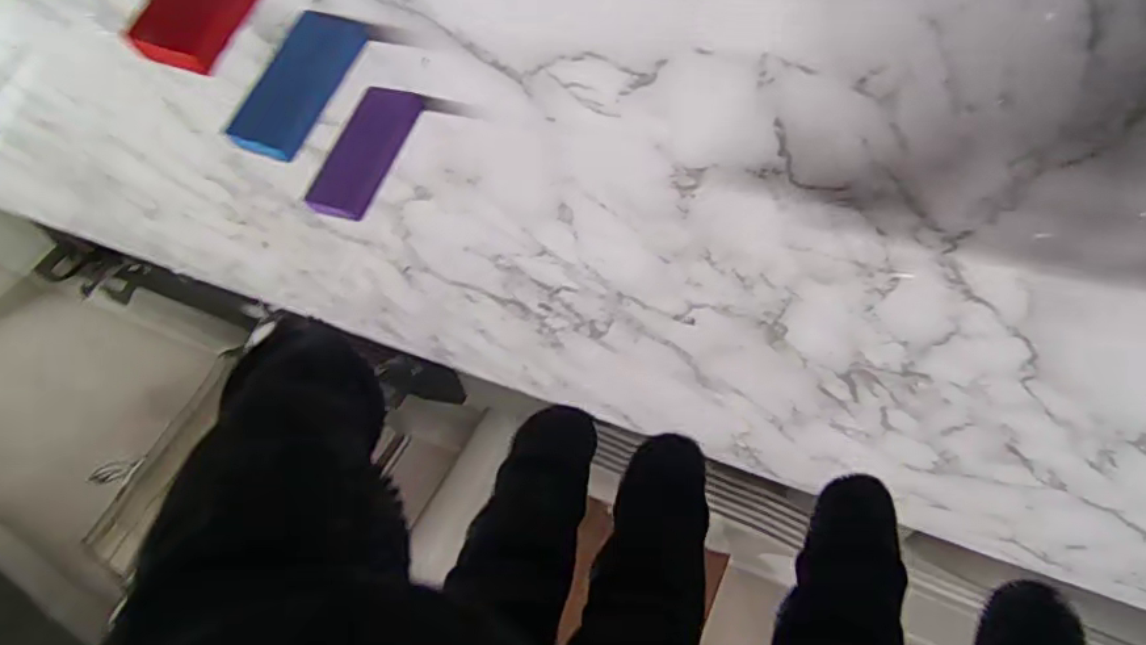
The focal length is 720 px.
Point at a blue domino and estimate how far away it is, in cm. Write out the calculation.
Location: (326, 42)
Opposite edges: (254, 152), (339, 19)
Span in pixels = sqrt((339 - 254)**2 + (152 - 19)**2) = 158 px
Actual span ~ 4.4 cm
Depth = focal length * actual span / span in pixels = 720 * 4.4 / 158 = 20.1 cm
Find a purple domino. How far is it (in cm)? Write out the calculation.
Location: (385, 118)
Opposite edges: (330, 214), (399, 90)
Span in pixels = sqrt((399 - 330)**2 + (214 - 90)**2) = 142 px
Actual span ~ 4.3 cm
Depth = focal length * actual span / span in pixels = 720 * 4.3 / 142 = 21.8 cm
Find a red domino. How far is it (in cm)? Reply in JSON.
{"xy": [204, 0], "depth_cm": 15.8}
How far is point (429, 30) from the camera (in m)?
0.186
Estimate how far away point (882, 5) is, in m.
0.126
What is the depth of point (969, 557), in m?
0.503
